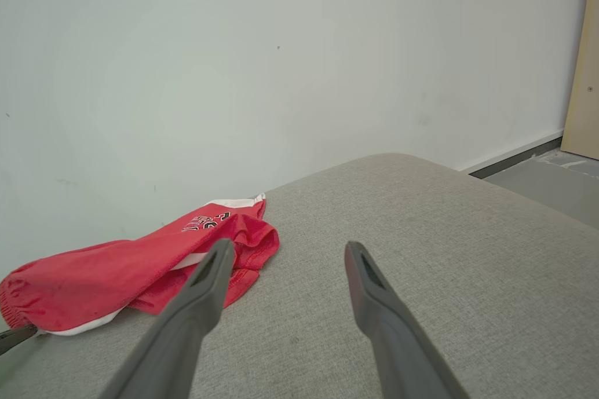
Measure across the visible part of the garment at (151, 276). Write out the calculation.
True size ≈ 26.7 cm
Edge pixels: (8, 324), (277, 234)
Size in the image = √((277 − 8)² + (324 − 234)²) = 284 px
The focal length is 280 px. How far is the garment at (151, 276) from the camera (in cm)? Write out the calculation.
Depth = focal length × true size ÷ size in the image = 280 × 26.7 ÷ 284 = 26.3 cm
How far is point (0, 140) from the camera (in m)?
0.511
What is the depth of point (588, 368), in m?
0.146
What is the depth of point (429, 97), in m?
0.734
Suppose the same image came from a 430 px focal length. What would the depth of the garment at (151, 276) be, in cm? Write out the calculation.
Depth = focal length × true size ÷ size in the image = 430 × 26.7 ÷ 284 = 40.4 cm
